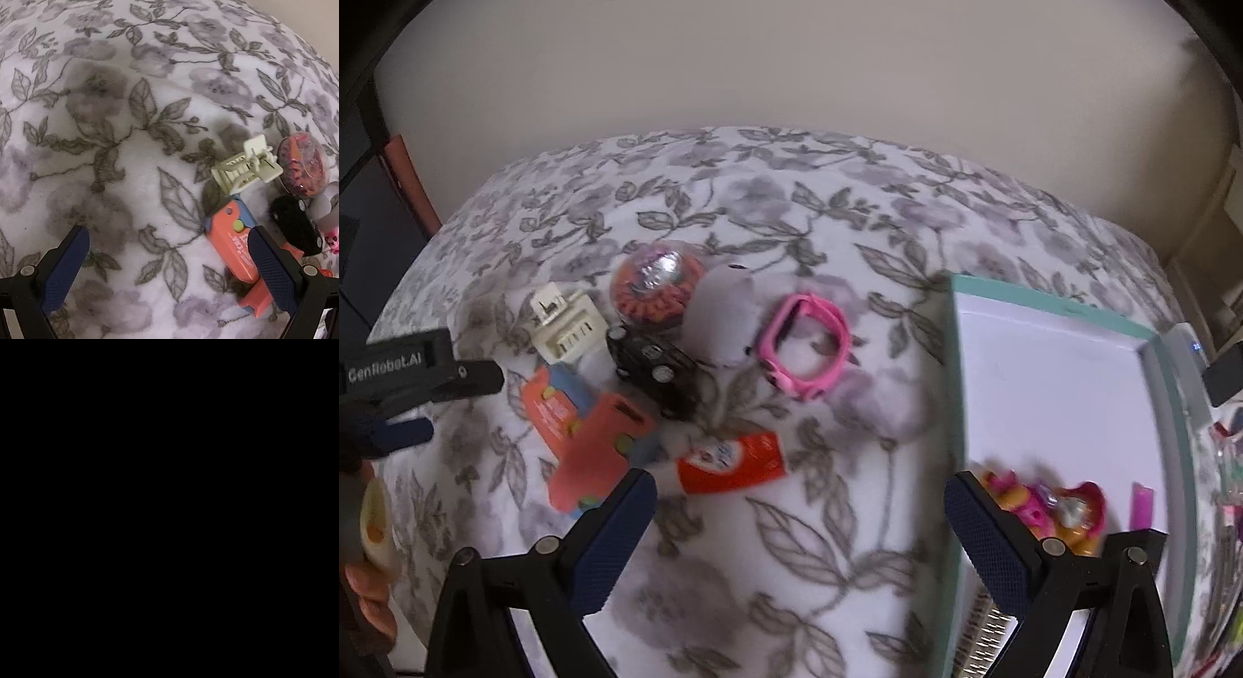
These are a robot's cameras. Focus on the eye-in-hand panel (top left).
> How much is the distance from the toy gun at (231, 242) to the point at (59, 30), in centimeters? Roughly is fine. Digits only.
32
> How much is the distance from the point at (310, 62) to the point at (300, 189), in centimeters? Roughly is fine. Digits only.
27
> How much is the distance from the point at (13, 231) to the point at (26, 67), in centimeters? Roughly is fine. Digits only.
18
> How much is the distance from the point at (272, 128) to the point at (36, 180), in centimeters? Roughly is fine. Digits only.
24
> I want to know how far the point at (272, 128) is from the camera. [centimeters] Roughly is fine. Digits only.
21
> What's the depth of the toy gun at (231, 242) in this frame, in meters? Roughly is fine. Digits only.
0.15
